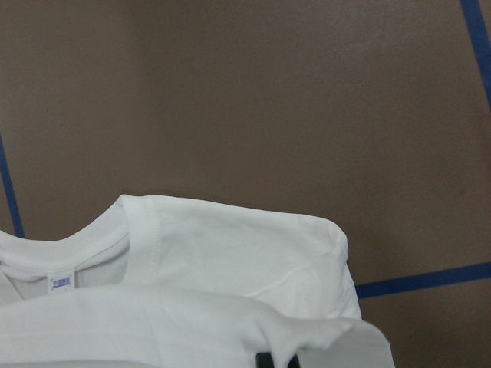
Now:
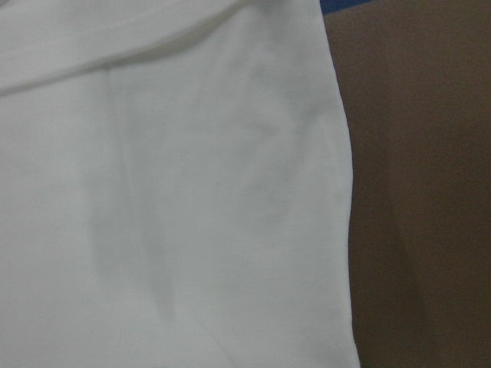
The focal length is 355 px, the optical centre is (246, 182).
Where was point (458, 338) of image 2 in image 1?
out of view
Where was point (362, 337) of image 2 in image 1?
out of view
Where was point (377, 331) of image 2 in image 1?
out of view
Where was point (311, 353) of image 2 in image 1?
out of view
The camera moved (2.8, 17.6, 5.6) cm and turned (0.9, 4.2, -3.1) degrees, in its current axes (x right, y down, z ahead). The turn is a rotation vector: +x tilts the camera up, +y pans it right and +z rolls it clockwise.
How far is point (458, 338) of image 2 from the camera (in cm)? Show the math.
Same point in image 1: out of view, so can't triangulate
Estimated depth ≈ 18.0 cm
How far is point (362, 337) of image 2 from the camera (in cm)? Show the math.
Same point in image 1: out of view, so can't triangulate
Estimated depth ≈ 18.8 cm
